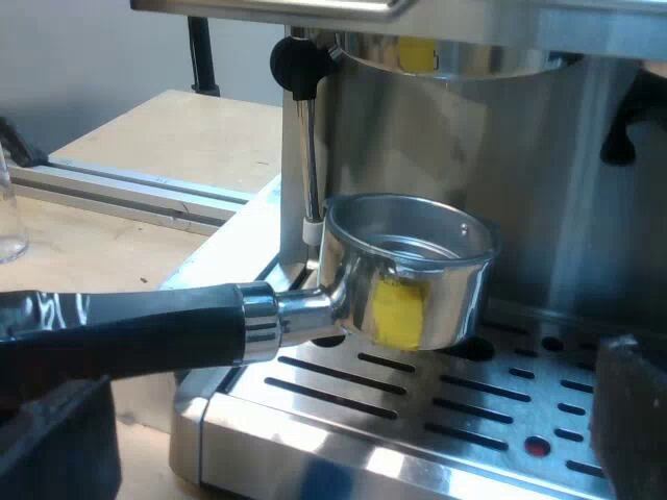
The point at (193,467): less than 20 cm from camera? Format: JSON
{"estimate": false}

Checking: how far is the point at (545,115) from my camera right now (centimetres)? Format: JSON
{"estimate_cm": 29.3}

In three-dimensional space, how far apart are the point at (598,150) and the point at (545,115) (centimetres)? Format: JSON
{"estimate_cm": 2.9}

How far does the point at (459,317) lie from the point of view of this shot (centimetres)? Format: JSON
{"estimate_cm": 20.2}

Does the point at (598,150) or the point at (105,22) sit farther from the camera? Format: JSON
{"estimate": "point at (105,22)"}

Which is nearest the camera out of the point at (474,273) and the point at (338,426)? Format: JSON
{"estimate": "point at (474,273)"}

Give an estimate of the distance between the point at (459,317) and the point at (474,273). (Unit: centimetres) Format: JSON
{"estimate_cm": 1.5}

